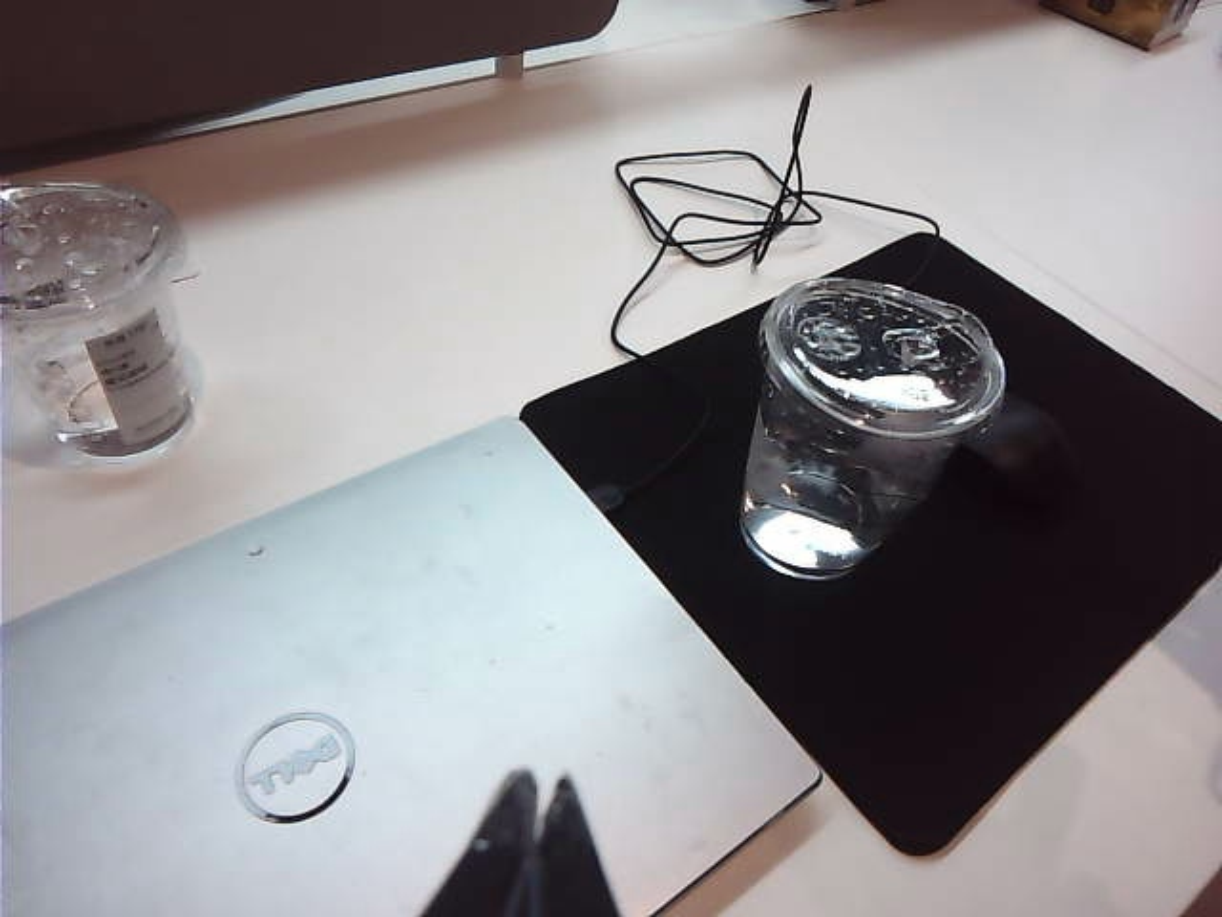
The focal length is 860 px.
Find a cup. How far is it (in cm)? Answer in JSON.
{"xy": [884, 373], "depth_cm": 33.5}
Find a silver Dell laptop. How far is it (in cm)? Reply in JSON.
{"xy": [273, 721], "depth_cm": 32.6}
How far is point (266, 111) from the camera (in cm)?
65.0
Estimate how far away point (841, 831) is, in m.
0.34
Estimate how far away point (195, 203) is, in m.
0.56
